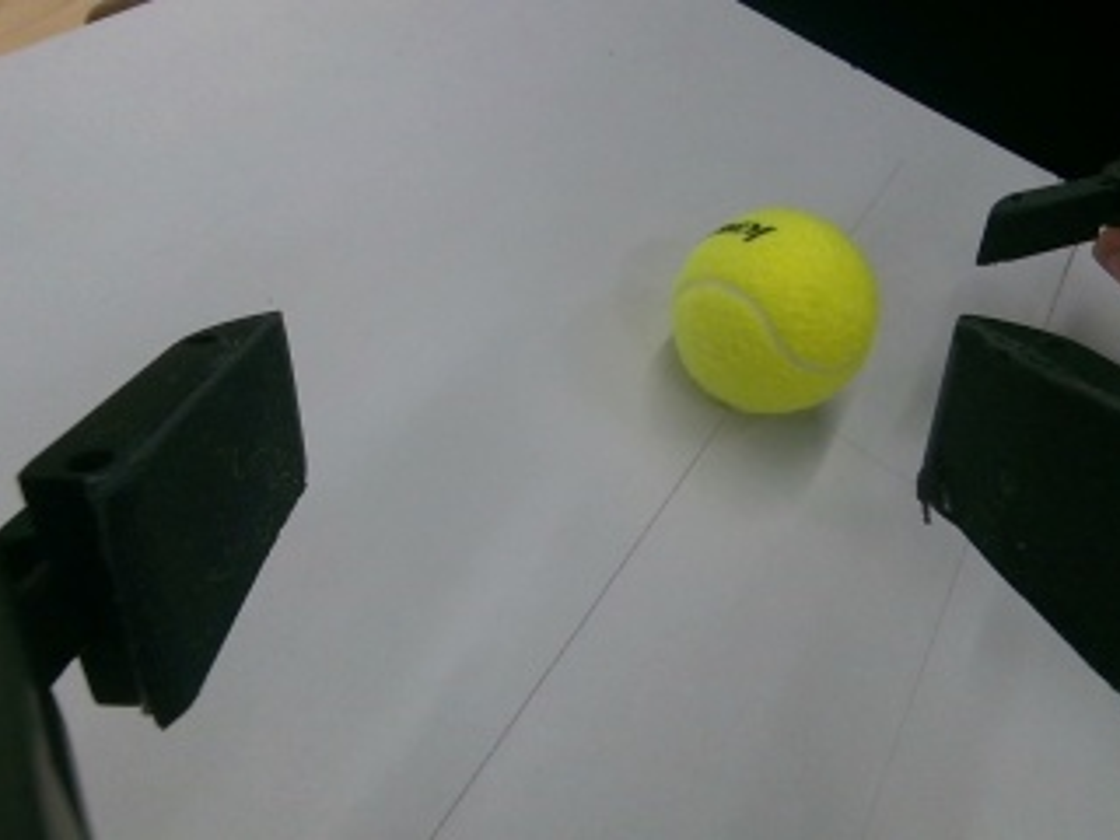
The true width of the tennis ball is 6 cm.
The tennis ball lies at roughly 22 cm from the camera.
